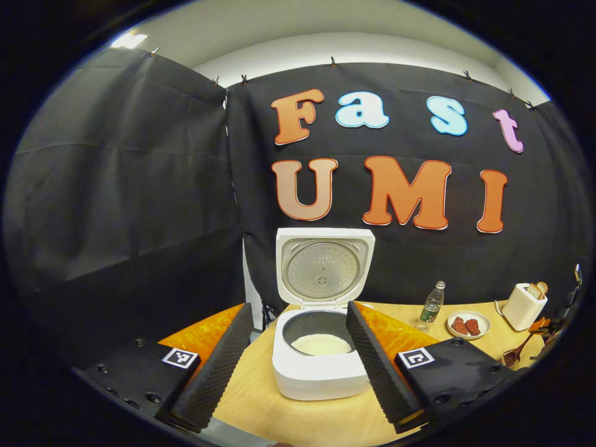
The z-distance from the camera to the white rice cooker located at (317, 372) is 22.7 cm.
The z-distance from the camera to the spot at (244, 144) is 95.7 cm.
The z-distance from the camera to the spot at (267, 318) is 117.4 cm.
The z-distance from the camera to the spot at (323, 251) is 45.1 cm.
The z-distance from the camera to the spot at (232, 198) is 100.3 cm.
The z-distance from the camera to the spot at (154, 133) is 53.8 cm.
